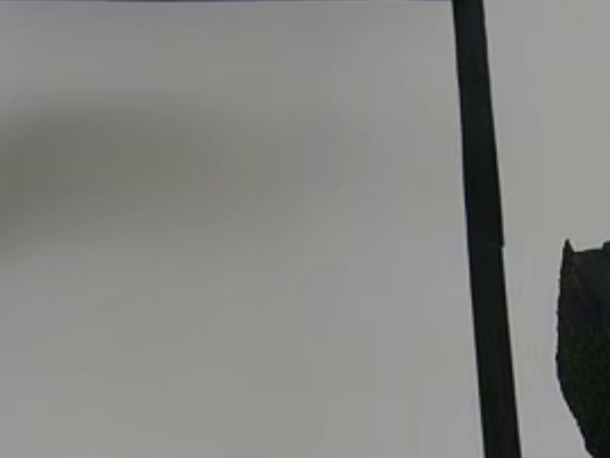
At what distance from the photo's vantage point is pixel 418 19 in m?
0.528

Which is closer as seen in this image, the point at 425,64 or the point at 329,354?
the point at 329,354

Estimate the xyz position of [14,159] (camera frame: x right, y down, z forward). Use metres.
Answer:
(-0.156, -0.037, 0.484)

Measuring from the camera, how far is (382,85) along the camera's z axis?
50.9 cm

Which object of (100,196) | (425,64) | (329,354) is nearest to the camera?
(329,354)

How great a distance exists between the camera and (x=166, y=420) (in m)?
0.429

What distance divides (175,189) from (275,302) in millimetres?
83

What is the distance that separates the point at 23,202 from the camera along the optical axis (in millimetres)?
474

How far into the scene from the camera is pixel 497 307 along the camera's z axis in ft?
1.497

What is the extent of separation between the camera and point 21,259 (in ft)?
1.512

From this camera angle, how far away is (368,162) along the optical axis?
0.488m

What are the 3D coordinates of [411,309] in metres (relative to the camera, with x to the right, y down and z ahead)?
(0.055, 0.041, 0.454)

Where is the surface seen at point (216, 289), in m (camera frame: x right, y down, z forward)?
(-0.045, 0.030, 0.456)

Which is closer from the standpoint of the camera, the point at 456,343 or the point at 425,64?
the point at 456,343

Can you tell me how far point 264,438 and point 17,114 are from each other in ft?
0.742

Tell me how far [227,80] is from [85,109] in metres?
0.081

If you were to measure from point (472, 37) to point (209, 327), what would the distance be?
0.232m

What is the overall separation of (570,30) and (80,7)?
292 millimetres

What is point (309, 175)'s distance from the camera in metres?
0.484

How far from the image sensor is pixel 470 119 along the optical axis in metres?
0.501

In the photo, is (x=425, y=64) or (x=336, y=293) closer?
(x=336, y=293)

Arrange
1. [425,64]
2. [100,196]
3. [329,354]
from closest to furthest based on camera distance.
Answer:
1. [329,354]
2. [100,196]
3. [425,64]

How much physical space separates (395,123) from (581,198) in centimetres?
11.0
